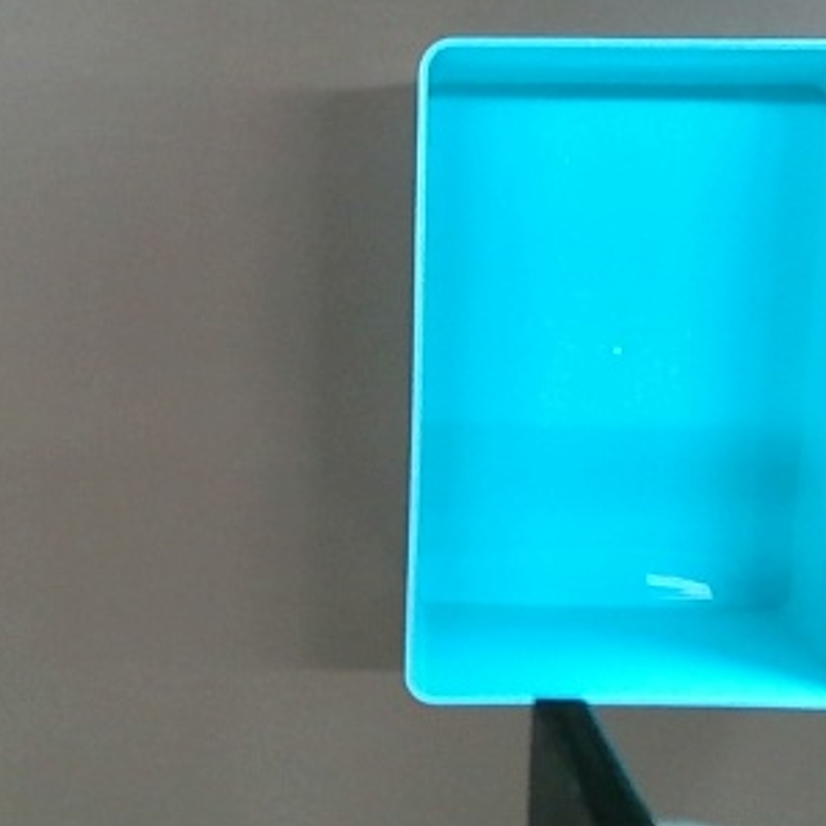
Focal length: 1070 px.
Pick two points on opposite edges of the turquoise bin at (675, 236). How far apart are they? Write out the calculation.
Actual span ≈ 32.0 cm
Opposite edges: (671, 702), (686, 42)
Span in the image = √((686 − 671)² + (702 − 42)²) = 660 px
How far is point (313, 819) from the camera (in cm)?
64.0
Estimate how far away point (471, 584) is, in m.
0.62
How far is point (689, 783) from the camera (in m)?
0.63
